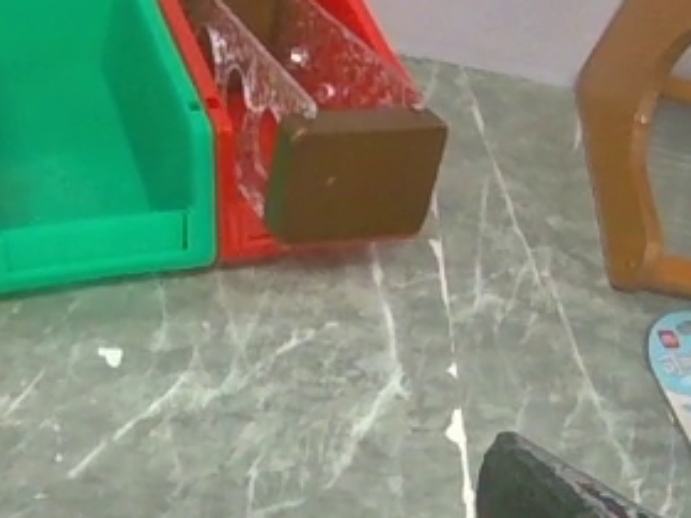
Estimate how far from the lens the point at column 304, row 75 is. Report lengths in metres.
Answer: 0.589 m
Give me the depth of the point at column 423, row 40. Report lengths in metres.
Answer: 0.720 m
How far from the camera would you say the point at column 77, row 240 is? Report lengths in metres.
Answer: 0.493 m
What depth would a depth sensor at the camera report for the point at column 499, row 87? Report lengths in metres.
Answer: 0.730 m
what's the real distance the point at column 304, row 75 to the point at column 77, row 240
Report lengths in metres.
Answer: 0.168 m
